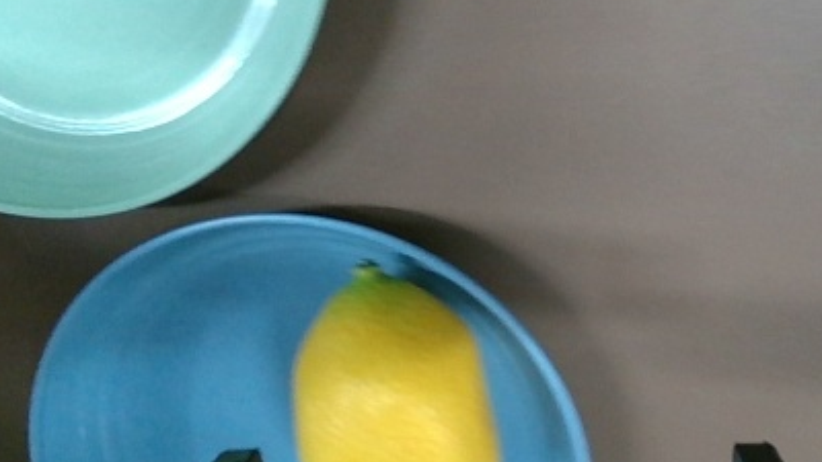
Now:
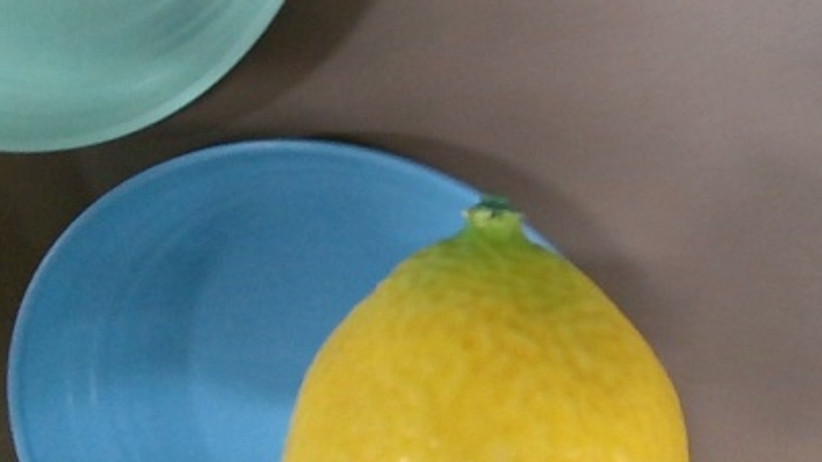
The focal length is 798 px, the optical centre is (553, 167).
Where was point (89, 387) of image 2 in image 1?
[95, 424]
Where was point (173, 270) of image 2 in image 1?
[175, 321]
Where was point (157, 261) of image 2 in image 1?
[160, 314]
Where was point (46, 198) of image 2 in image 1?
[61, 255]
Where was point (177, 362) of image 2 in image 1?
[176, 403]
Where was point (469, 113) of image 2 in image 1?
[440, 191]
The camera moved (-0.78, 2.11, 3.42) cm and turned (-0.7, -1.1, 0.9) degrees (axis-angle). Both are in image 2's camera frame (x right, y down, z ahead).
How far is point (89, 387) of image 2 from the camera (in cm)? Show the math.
Same point in image 1: (95, 424)
Lens distortion: small
Corrected for the turn = (95, 424) rotated by (0.7, 1.1, -0.9) degrees = (121, 418)
Parallax in x = 121 - 89 = 32 px
Pixels from centre = 121 - 553 = -432 px
Depth = (focal length * move right - pixels from centre * move ahead) / parallax = (798 * (-0.78) - (-432) * 3.42) / 32 = (-622.44 - (-1477.44)) / 32 = 855 / 32 = 26.7 cm
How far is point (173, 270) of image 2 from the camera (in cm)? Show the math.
Same point in image 1: (175, 321)
Lens distortion: small
Corrected for the turn = (175, 321) rotated by (0.7, 1.1, -0.9) degrees = (197, 315)
Parallax in y = 315 - 270 = 45 px
Pixels from centre = 315 - 167 = 148 px
Depth = (focal length * move down - pixels from centre * move ahead) / parallax = (798 * 2.11 - 148 * 3.42) / 45 = (1683.78 - 506.16) / 45 = 1177.62 / 45 = 26.2 cm
